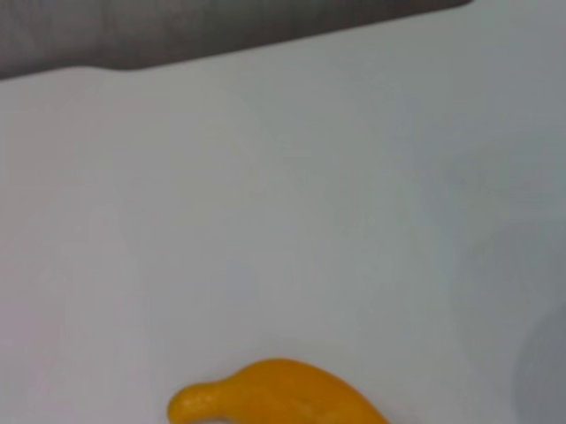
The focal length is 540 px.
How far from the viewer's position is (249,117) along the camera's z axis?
0.42m

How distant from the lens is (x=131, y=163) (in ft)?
1.28

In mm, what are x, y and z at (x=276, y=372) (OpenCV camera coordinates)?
(0, 77, 262)

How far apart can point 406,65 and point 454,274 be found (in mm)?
217

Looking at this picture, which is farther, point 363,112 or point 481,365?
point 363,112

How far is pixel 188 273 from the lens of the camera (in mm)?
320

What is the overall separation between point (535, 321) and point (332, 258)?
0.11 m

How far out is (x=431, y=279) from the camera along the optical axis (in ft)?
1.02

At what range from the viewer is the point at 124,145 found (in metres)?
0.40

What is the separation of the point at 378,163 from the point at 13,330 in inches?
9.87

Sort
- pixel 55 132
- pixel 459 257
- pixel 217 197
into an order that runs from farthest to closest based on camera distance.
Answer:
pixel 55 132
pixel 217 197
pixel 459 257

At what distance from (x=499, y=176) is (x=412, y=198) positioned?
6.3 cm

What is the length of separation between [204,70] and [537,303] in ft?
1.04

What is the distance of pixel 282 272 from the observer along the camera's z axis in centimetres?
31.7

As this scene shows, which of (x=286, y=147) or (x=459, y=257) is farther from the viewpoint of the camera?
(x=286, y=147)

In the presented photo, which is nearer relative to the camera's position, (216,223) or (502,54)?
(216,223)

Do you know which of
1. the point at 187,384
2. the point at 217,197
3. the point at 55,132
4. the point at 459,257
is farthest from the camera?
the point at 55,132

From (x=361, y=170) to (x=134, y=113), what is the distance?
0.19 m

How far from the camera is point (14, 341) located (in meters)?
0.29

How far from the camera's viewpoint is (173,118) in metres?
0.42

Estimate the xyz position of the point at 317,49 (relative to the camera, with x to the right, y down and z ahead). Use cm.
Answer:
(3.6, -14.7, 48.0)

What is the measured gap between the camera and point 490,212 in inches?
13.53

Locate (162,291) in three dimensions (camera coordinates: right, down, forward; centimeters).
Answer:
(-6.6, 4.4, 31.2)
